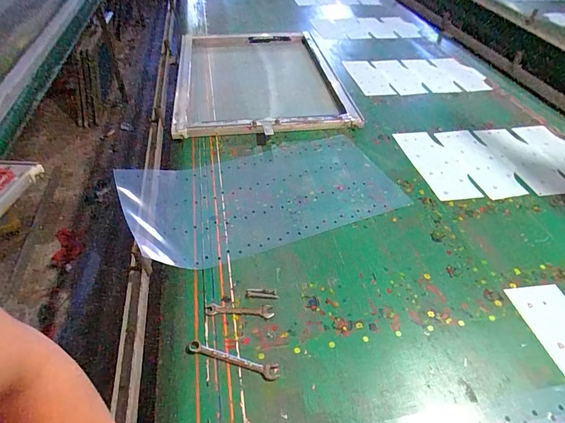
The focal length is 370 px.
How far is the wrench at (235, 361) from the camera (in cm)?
57.5
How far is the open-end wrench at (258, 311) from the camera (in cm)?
63.7
